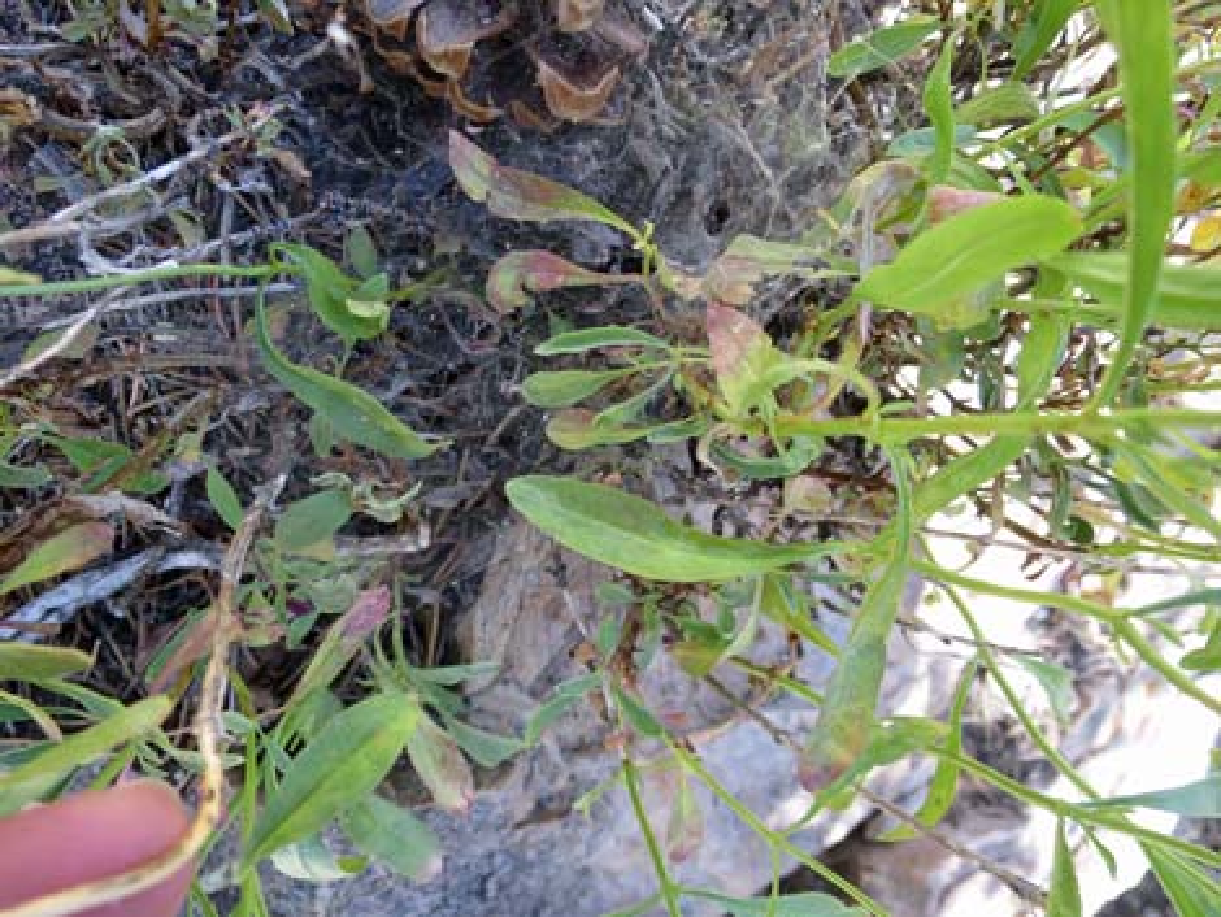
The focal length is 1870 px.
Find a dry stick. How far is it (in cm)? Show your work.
Pixel: (897, 811)
Endpoints: (705, 679), (1043, 905)
Size in the image = sqrt((1043 - 705)^2 + (905 - 679)^2) = 407 px
Real size: about 5.5 cm
Depth = focal length * real size / size in the image = 1870 * 5.5 / 407 = 25.3 cm
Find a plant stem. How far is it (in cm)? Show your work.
Pixel: (650, 840)
Endpoints: (624, 757), (676, 915)
Size in the image = sqrt((676 - 624)^2 + (915 - 757)^2) = 166 px
Real size: about 2.2 cm
Depth = focal length * real size / size in the image = 1870 * 2.2 / 166 = 24.8 cm
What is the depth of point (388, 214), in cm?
25.5
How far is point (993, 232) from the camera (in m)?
0.20
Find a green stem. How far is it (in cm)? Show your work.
Pixel: (1014, 697)
Endpoints: (941, 585), (1095, 798)
Size in the image = sqrt((1095 - 941)^2 + (798 - 585)^2) = 263 px
Real size: about 3.4 cm
Depth = focal length * real size / size in the image = 1870 * 3.4 / 263 = 24.2 cm
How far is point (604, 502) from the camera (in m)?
0.22
